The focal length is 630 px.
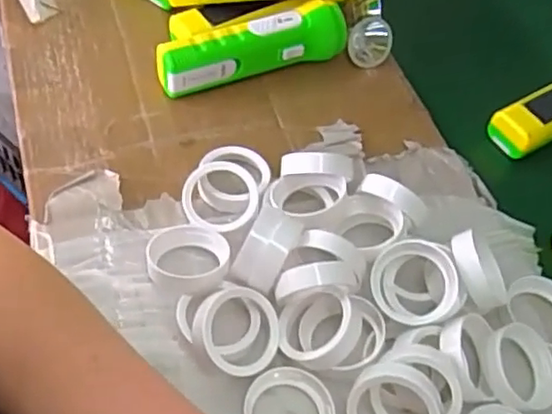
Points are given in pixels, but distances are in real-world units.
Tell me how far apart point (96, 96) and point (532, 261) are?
13.87 inches

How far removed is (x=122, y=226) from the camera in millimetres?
434

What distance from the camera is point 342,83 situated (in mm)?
552

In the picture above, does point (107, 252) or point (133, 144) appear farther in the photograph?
point (133, 144)

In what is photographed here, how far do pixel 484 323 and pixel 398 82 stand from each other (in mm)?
236

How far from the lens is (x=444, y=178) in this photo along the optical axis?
0.490m

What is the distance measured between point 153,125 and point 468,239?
25.3cm

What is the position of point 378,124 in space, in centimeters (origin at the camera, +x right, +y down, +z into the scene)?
(8.4, -6.7, 51.8)

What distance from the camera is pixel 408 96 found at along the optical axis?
1.760 ft

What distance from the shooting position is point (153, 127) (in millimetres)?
494

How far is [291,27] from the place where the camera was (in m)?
0.512

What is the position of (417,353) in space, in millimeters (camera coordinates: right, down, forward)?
(80, 83, 358)

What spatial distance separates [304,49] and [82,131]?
19.0 cm

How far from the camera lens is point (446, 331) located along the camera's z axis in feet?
1.254

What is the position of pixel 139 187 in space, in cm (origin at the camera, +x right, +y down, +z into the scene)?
(-9.8, -1.4, 45.4)

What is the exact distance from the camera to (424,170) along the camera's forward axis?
19.42 inches

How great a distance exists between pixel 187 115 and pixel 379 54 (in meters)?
0.174

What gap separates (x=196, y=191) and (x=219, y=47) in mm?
121

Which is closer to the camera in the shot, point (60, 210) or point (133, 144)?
point (60, 210)

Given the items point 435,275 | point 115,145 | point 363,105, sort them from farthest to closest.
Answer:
point 363,105, point 115,145, point 435,275

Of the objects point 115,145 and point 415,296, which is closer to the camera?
point 415,296

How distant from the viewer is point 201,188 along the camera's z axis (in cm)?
45.3

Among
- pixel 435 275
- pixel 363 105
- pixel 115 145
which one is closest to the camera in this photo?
pixel 435 275
